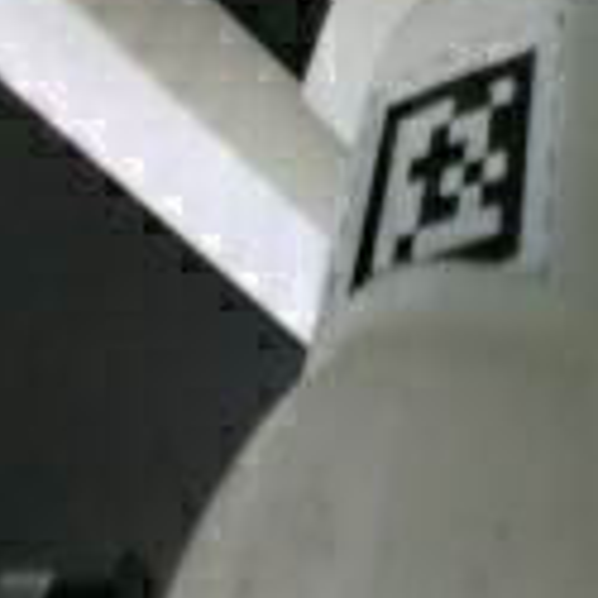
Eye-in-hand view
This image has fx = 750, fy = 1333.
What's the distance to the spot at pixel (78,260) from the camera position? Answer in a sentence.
The camera is separated from the spot at pixel (78,260) by 0.239 m.
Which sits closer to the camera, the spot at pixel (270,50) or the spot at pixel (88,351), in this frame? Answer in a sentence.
Comparing how far the spot at pixel (270,50) and the spot at pixel (88,351) are from the camera, the nearer is the spot at pixel (270,50).
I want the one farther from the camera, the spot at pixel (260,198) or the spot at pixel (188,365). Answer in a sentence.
Checking the spot at pixel (260,198) against the spot at pixel (188,365), the farther from the camera turns out to be the spot at pixel (188,365).
